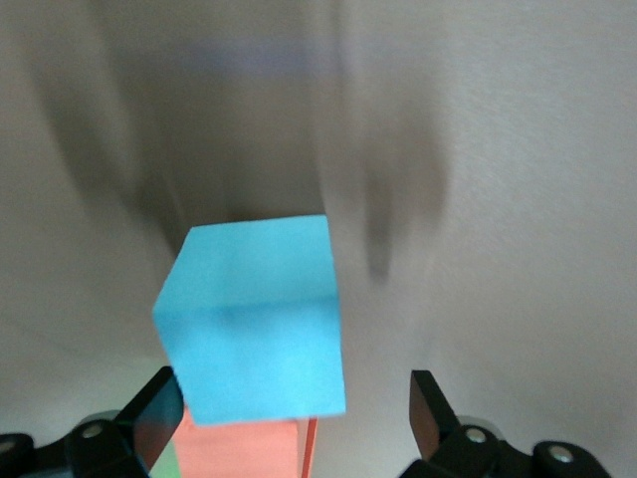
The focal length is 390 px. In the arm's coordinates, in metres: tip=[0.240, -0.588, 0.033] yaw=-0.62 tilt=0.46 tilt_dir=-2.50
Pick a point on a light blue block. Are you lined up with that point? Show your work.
Light blue block: at (246, 314)
Going straight down, the gripper lands at: (297, 389)
Gap right in the image ~ -0.008 m
Gap up in the image ~ 0.059 m
Image right, in the arm's axes = (cos(yaw), sin(yaw)) = (cos(-0.62), sin(-0.62)) = (0.814, -0.581)
Image up, in the arm's axes = (-sin(yaw), cos(yaw)) = (0.581, 0.814)
Move = gap right * image right + gap up * image up = -0.008 * (0.814, -0.581) + 0.059 * (0.581, 0.814) = (0.028, 0.053) m
New position = tip + move = (0.240, -0.588) + (0.028, 0.053) = (0.268, -0.535) m
Distance to move = sqrt(0.028**2 + 0.053**2) = 0.060 m
Lined up (within 0.02 m)? 0.060 >= 0.02, so no
